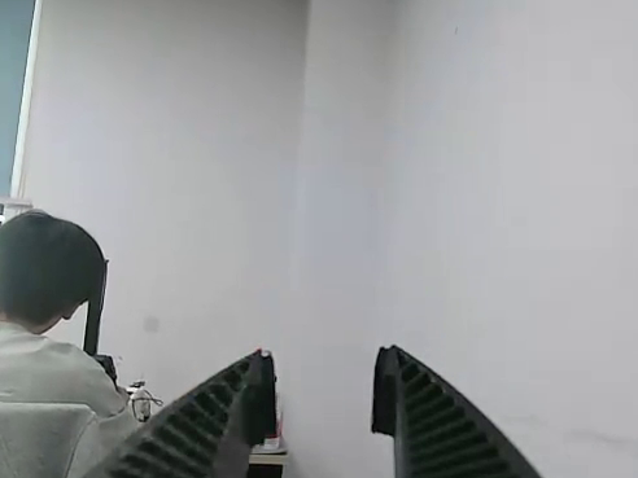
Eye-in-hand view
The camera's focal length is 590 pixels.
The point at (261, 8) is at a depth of 2.4 metres.
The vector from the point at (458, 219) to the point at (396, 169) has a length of 0.5 metres.
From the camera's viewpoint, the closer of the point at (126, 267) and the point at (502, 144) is the point at (502, 144).
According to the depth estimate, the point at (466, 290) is 1.2 metres from the camera.
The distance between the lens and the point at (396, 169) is 1.8 metres.
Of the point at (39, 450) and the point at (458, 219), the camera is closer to the point at (39, 450).
